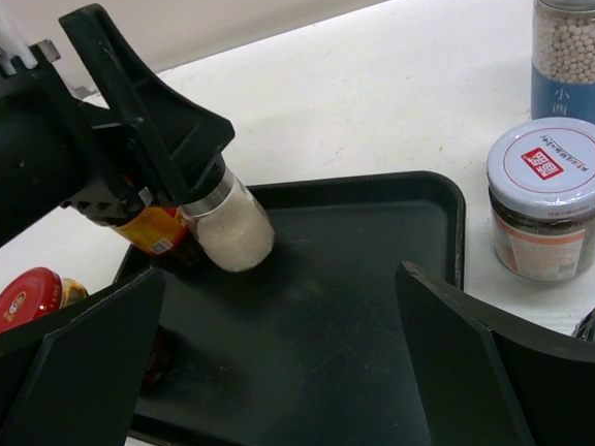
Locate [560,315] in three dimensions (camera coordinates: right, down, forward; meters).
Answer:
(0.167, 0.059, 0.258)

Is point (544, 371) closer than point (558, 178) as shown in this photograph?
Yes

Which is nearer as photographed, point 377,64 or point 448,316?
point 448,316

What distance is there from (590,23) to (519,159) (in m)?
0.08

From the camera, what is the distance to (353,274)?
336 millimetres

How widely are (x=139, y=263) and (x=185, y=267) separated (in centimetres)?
7.2

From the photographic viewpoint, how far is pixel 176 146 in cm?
23.2

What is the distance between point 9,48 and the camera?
0.17 meters

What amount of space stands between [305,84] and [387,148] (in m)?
0.17

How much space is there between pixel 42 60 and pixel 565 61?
10.67 inches

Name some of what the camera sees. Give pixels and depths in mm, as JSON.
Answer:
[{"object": "white-lidded jar", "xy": [552, 192], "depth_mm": 205}, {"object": "orange-labelled jar", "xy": [154, 228], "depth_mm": 362}, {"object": "tray floor", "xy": [363, 280], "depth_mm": 329}]

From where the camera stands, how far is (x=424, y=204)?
34.1 cm

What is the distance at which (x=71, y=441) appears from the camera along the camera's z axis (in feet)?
0.29

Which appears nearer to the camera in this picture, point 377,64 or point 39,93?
point 39,93

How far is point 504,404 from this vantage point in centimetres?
7.3

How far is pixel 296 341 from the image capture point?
1.066ft

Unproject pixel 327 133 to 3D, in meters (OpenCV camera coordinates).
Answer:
(0.033, -0.097, 0.441)

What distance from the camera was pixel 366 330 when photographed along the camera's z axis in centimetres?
30.5
